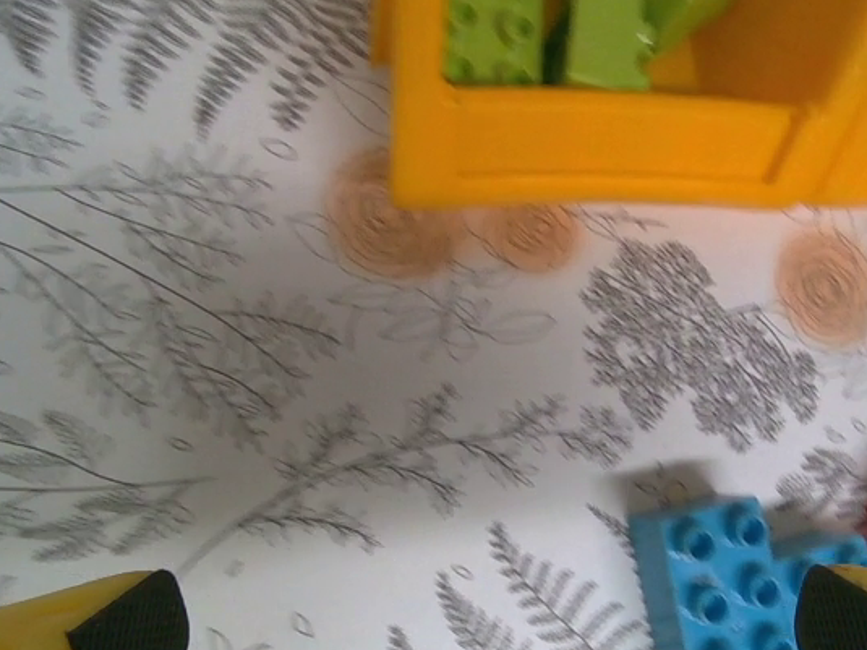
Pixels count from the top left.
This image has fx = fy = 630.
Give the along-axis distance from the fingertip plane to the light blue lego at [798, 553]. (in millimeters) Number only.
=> 68
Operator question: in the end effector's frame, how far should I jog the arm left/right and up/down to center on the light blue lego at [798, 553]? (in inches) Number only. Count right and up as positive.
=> 3.5, -2.1
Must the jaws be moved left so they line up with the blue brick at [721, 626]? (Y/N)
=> N
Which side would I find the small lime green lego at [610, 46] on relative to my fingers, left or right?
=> right
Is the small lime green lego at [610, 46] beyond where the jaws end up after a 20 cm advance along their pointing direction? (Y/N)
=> N
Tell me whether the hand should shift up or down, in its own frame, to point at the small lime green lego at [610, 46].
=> up
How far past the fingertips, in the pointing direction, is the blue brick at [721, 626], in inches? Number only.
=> 1.9
